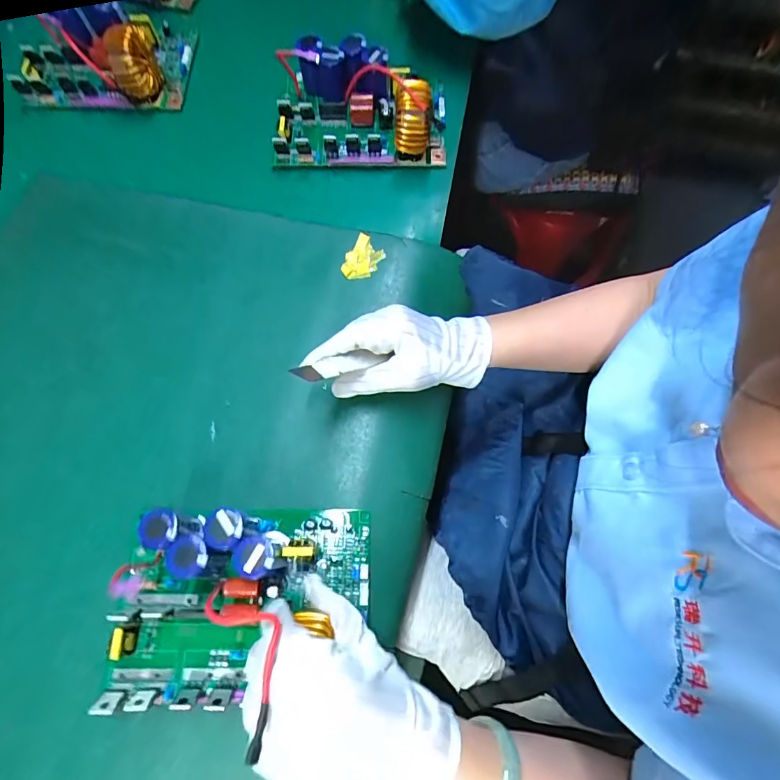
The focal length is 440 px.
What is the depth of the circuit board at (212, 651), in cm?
32.2
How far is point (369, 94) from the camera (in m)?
0.458
